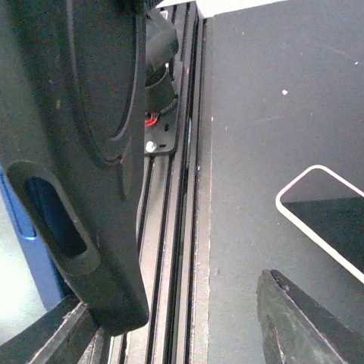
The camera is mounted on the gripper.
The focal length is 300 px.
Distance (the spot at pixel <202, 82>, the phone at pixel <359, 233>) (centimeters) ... 33
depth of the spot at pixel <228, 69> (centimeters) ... 50
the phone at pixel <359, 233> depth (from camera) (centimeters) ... 30
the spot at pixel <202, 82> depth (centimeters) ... 50
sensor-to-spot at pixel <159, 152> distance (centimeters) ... 43
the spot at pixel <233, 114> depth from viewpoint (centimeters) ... 44
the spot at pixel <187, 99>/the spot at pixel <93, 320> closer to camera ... spot at pixel <93, 320>
